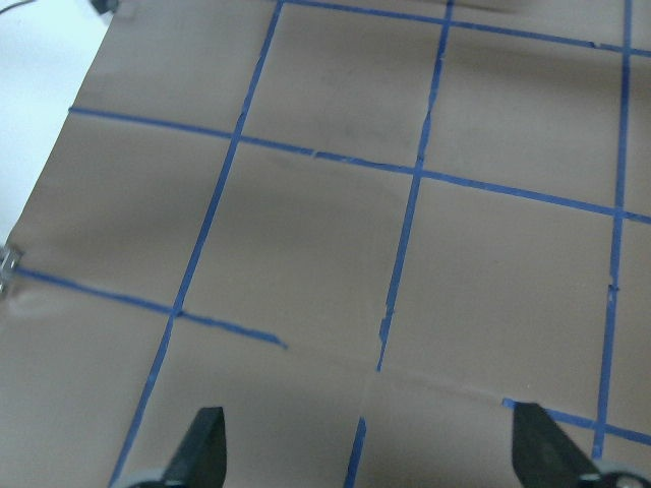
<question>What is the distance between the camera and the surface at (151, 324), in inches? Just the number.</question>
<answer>19.5</answer>
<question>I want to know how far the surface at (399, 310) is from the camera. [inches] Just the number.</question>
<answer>19.4</answer>
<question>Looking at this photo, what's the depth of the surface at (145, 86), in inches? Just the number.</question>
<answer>20.5</answer>
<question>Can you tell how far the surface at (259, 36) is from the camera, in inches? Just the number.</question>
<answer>20.7</answer>
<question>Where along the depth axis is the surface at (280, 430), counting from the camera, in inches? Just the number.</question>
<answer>19.0</answer>
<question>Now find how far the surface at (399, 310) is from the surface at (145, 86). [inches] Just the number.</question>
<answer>14.6</answer>
